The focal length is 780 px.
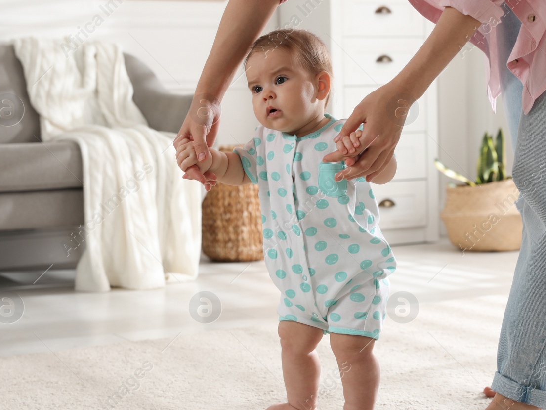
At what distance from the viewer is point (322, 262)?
1049 millimetres

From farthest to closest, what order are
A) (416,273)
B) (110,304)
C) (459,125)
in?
1. (459,125)
2. (416,273)
3. (110,304)

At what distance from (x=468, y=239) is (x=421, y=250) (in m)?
0.20

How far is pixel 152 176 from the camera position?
2.46 metres

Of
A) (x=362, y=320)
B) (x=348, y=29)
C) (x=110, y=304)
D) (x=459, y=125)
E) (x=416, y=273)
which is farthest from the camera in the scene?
(x=459, y=125)

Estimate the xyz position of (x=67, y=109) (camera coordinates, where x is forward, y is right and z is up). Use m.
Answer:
(2.87, -0.75, 0.35)

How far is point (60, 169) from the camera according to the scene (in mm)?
2345

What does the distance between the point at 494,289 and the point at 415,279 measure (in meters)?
0.29

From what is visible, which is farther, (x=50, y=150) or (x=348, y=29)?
(x=348, y=29)

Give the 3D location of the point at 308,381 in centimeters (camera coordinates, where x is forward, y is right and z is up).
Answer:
(109, 5, -25)

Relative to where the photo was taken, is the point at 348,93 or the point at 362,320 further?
the point at 348,93

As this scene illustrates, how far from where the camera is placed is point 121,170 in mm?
2404

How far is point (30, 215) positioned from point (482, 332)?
1381 millimetres

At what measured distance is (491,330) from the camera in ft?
5.53

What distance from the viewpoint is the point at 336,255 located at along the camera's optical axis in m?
1.04

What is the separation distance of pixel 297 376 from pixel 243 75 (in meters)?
2.40

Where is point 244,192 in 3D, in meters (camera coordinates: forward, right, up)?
(2.90, -0.10, 0.05)

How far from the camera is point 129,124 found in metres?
2.83

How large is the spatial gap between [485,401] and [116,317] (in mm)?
1077

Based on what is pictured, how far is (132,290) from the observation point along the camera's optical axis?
2385mm

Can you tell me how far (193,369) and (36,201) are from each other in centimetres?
113

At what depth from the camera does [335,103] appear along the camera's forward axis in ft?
10.2

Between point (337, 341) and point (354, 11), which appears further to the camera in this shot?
point (354, 11)
